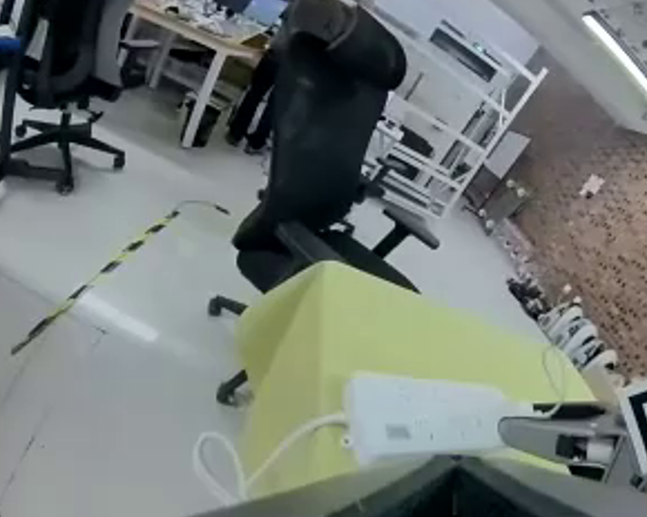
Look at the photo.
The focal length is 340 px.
Which is farther out, the spot at pixel column 599, row 154 or the spot at pixel column 603, row 328?
[A] the spot at pixel column 603, row 328 [B] the spot at pixel column 599, row 154
=> B
Roughly how much farther back than the spot at pixel column 315, row 357 is the spot at pixel column 581, row 61?
[A] 140 cm [B] 233 cm [C] 386 cm [D] 85 cm
=> B
What depth does the camera see the spot at pixel column 607, row 114 at?
[A] 339 cm [B] 642 cm [C] 179 cm [D] 1215 cm
=> A
Order the spot at pixel column 574, row 391 and the spot at pixel column 184, row 50 by distance to the camera: which is closest?
[A] the spot at pixel column 574, row 391 [B] the spot at pixel column 184, row 50
=> A
